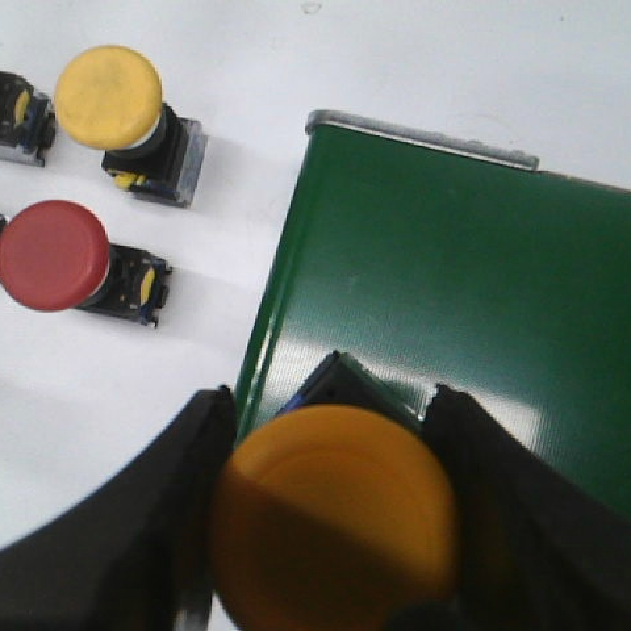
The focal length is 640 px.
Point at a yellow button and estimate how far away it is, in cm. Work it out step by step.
Pixel: (109, 97)
Endpoints: (55, 97), (161, 97)
Size in the image = 161 - 55 = 106 px
Physical size ~ 3.7 cm
Depth = focal length * physical size / size in the image = 640 * 3.7 / 106 = 22.3 cm
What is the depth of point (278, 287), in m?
0.220
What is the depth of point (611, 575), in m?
0.066
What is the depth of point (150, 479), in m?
0.087
